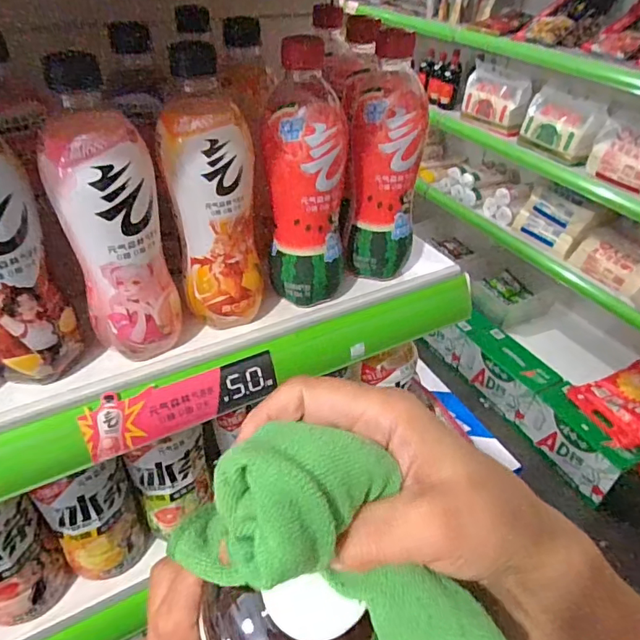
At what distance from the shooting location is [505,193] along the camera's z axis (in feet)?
6.394

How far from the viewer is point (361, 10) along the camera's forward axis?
247.3 centimetres

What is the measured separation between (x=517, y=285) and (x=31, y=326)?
2.250m

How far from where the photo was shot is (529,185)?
190.4cm

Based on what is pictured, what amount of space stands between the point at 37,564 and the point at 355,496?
0.488m

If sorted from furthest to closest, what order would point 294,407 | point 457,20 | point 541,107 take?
1. point 457,20
2. point 541,107
3. point 294,407

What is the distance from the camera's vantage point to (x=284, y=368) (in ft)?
1.388

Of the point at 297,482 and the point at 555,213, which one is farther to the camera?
the point at 555,213

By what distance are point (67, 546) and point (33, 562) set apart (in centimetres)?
3.7

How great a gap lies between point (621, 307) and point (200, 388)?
165.3 cm

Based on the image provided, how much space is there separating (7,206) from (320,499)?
0.270 m

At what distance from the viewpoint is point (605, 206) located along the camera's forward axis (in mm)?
1679

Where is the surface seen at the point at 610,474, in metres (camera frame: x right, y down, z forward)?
(0.912, 0.485, 1.549)

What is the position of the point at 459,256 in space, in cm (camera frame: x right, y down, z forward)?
(71.5, -32.3, 253.2)

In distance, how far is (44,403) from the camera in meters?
0.358

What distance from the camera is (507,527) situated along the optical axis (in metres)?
0.175

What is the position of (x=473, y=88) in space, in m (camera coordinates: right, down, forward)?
(0.623, -0.939, 2.009)

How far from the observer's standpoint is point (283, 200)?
0.391 m

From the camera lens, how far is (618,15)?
65.35 inches

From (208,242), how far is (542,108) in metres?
1.764

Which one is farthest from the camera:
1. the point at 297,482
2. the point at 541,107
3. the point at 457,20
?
the point at 457,20
